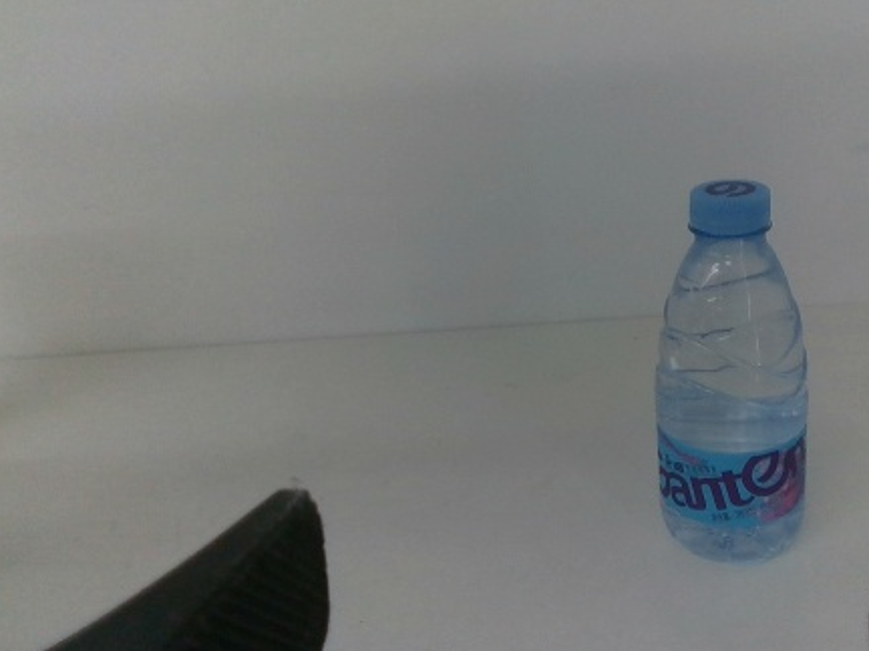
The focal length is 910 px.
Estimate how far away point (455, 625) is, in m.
0.385
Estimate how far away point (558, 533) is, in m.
0.440
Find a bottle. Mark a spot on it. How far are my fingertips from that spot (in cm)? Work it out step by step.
Where the fingertips would meet: at (604, 560), depth ≈ 11.9 cm
Bottle: at (735, 358), depth ≈ 36.8 cm
Ahead = object depth − fingertip depth = 36.8 − 11.9 = 24.9 cm
Right of the fingertips ≈ 6.7 cm
Down from the fingertips ≈ -1.5 cm
Total distance = √(ahead² + right² + down²) = √(24.9² + 6.7² + (-1.5)²) = 25.8 cm
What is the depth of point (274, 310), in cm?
66.8
